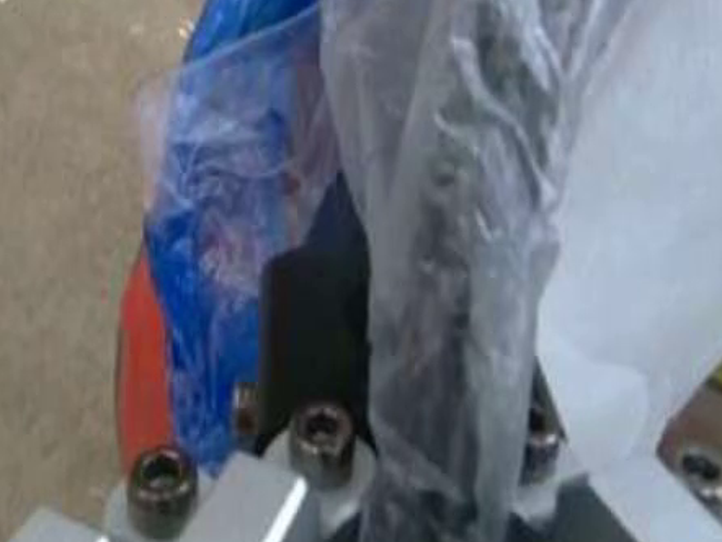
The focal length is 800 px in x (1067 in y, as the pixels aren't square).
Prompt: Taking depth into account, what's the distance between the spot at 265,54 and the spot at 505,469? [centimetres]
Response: 8.2 cm

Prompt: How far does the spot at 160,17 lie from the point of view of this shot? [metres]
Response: 0.509 m

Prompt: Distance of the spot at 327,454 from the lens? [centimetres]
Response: 9.6 cm

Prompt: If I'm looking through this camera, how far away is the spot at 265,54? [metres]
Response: 0.149 m

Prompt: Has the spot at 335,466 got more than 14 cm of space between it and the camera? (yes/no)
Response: no

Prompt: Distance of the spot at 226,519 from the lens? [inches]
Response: 3.2 in

